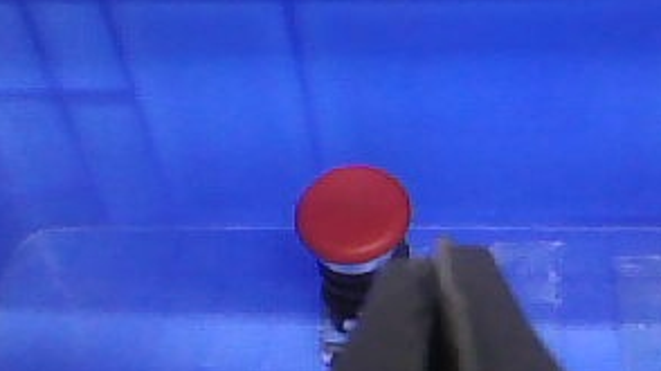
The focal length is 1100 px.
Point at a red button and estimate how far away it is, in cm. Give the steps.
Location: (356, 212)
Opposite edges: (295, 215), (410, 215)
Apparent span = 410 - 295 = 115 px
Physical span ≈ 3.8 cm
Distance from the camera = focal length · physical span / apparent span = 1100 · 3.8 / 115 = 36.3 cm
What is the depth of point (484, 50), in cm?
38.6
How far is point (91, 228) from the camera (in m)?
0.47
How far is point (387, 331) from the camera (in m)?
0.10
